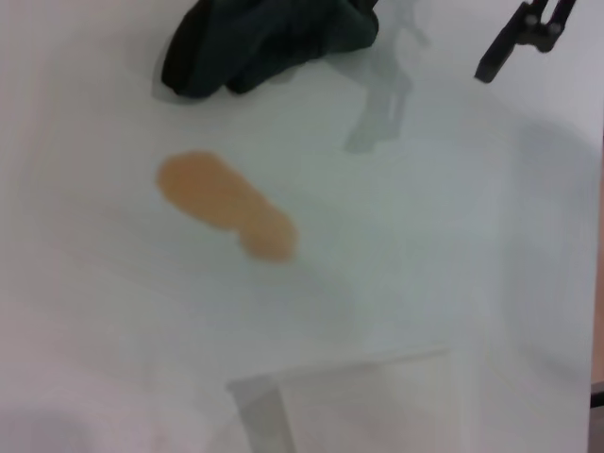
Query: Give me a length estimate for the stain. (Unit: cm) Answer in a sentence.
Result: Measured end to end, the stain is approximately 7.7 cm.
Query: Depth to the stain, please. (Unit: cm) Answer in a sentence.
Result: The depth at the stain is 28.4 cm.
